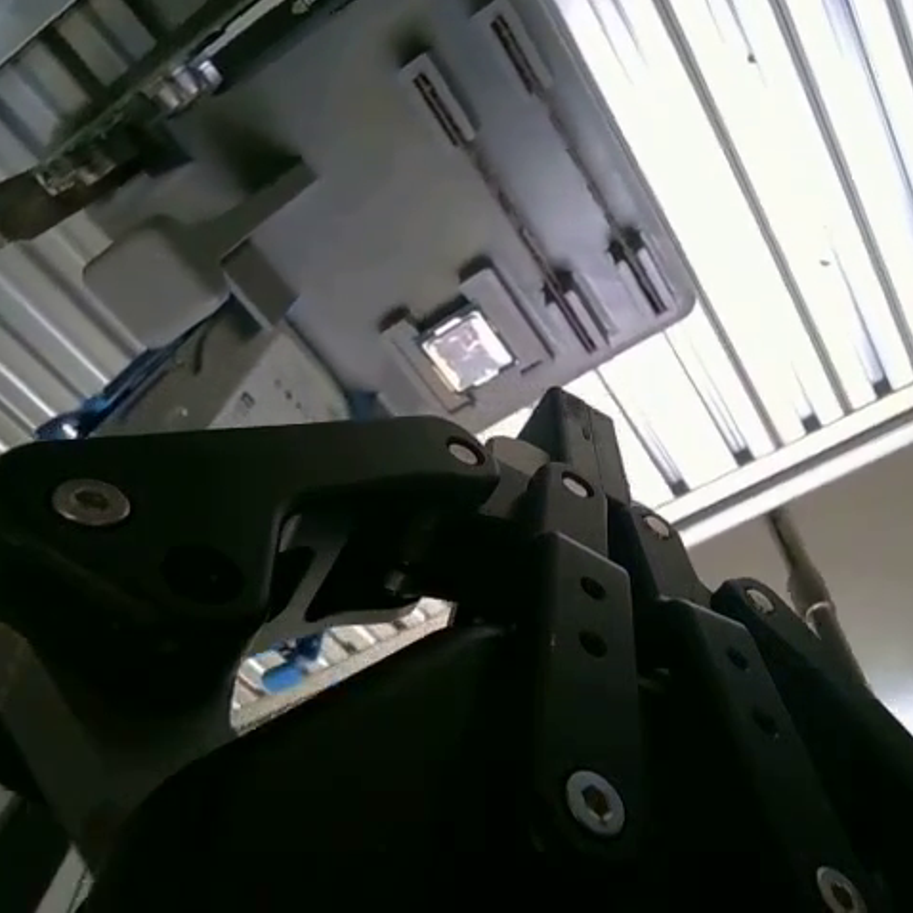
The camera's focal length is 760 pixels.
[request] Does the square silver processor chip at pixel x=463, y=348 surpass 1.5 centimeters in width? Return JSON.
[reply] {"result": true}
